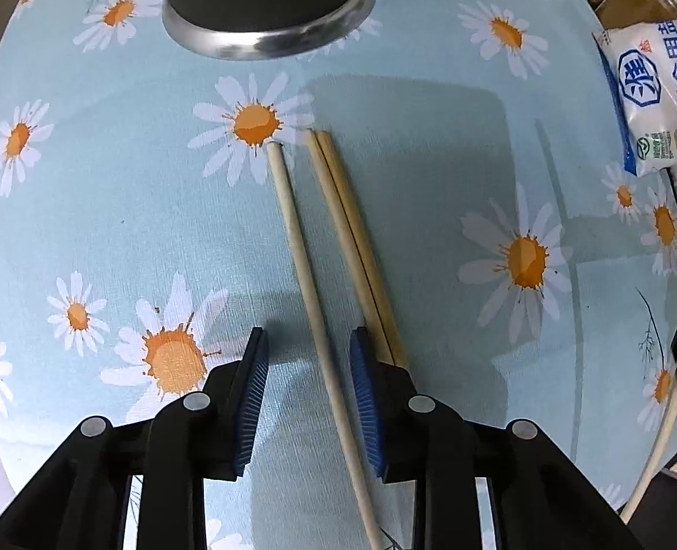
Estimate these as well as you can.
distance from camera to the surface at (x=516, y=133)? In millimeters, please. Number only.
144
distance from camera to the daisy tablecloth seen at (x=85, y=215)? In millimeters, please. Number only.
126
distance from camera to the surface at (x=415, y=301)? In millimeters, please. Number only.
135
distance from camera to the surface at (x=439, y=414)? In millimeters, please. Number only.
77
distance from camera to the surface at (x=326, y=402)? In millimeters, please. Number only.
130
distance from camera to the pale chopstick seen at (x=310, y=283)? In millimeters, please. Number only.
132
